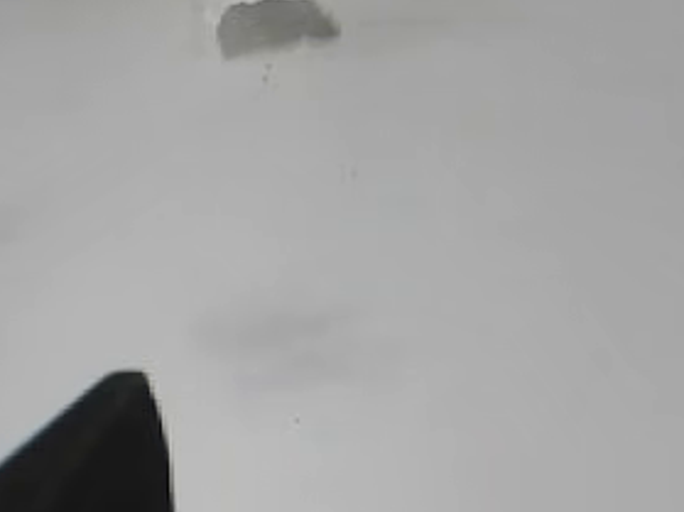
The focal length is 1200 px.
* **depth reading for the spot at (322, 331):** 378 mm
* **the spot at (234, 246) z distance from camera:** 402 mm
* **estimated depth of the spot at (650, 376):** 355 mm
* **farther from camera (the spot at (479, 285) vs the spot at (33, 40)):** the spot at (33, 40)
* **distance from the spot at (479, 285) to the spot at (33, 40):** 201 mm
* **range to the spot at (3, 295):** 401 mm
